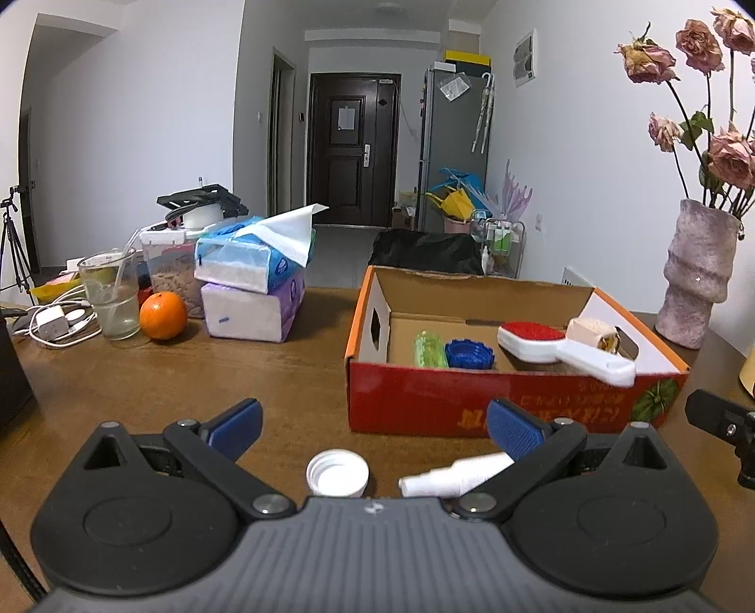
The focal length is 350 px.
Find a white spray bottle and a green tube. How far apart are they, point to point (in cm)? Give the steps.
White spray bottle: at (456, 474), depth ≈ 20.8 cm
Green tube: at (430, 349), depth ≈ 34.8 cm
Gap across the image ≈ 6.9 cm
Depth gap = 34.8 - 20.8 = 14.0 cm
Straight-line distance = √(gap across the image² + depth gap²) = √(6.9² + 14.0²) = 15.6 cm
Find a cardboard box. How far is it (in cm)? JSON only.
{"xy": [472, 406], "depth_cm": 25.2}
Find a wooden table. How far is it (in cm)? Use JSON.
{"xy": [142, 377], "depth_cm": 30.8}
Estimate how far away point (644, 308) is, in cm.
84.6
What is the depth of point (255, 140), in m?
2.662
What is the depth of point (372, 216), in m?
4.560
